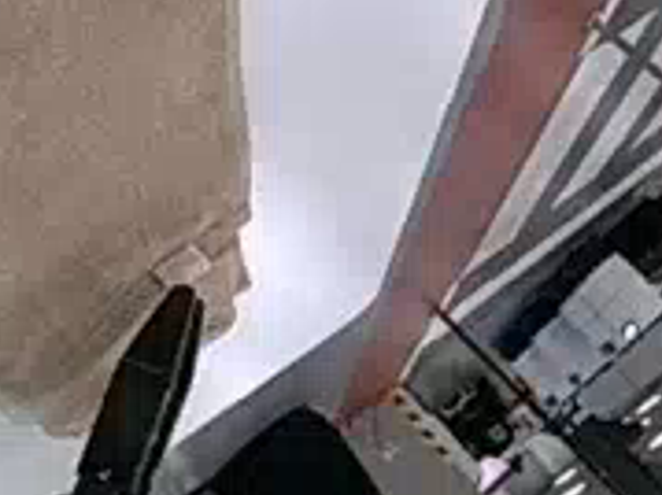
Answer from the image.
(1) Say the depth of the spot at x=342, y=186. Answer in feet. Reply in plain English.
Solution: About 1.9 ft from the camera.
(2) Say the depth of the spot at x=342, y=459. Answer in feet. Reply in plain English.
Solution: About 15.6 ft from the camera.
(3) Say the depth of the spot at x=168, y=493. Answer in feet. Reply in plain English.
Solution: About 14.6 ft from the camera.
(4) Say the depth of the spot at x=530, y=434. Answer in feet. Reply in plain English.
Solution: About 31.0 ft from the camera.
